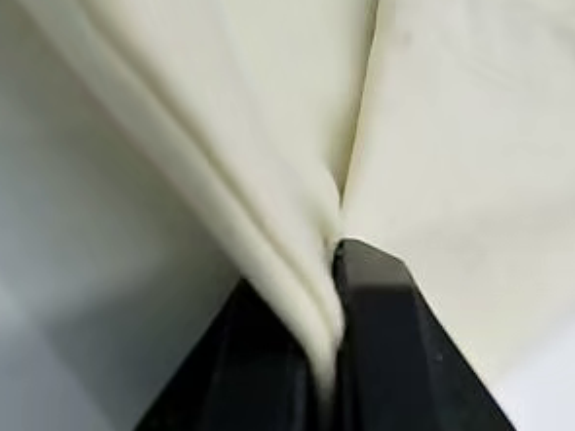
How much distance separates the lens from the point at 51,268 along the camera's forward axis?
0.261 ft

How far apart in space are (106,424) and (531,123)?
0.107 meters

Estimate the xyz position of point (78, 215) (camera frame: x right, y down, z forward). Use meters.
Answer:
(-0.028, 0.000, 0.082)

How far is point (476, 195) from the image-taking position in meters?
0.115

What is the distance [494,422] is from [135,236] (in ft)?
0.171

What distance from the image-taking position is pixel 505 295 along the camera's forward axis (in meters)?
0.112

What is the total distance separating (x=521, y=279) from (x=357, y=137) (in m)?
0.045

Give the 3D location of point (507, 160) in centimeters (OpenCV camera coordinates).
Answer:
(4.7, -1.2, 12.3)

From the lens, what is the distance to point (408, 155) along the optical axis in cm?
10.9

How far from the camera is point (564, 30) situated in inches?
6.16

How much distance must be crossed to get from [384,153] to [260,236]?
0.044m

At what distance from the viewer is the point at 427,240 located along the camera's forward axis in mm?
106

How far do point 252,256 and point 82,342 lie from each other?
0.027 metres

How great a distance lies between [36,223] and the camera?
3.15 inches

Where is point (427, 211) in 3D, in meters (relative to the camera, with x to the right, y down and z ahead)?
(0.026, -0.001, 0.107)

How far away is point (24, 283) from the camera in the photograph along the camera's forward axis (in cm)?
7.8

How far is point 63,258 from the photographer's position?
0.080m
